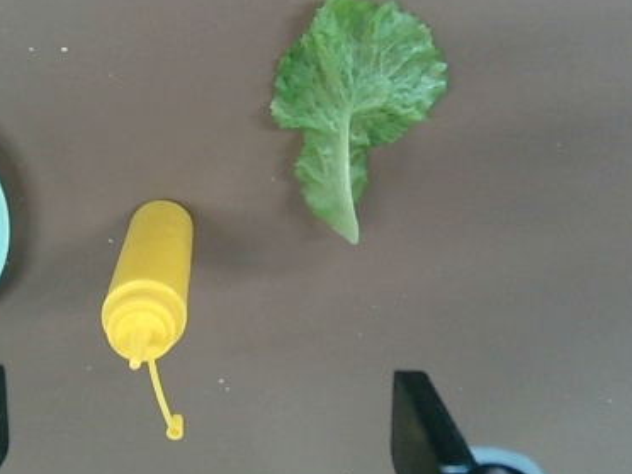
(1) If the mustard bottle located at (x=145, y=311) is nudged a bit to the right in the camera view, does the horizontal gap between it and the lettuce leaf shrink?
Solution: yes
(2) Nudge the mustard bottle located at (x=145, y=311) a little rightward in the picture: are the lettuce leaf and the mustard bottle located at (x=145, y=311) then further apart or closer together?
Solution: closer together
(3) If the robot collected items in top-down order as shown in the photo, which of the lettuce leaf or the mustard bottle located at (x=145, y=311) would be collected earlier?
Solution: the lettuce leaf
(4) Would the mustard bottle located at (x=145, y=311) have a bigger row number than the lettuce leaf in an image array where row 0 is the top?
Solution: yes
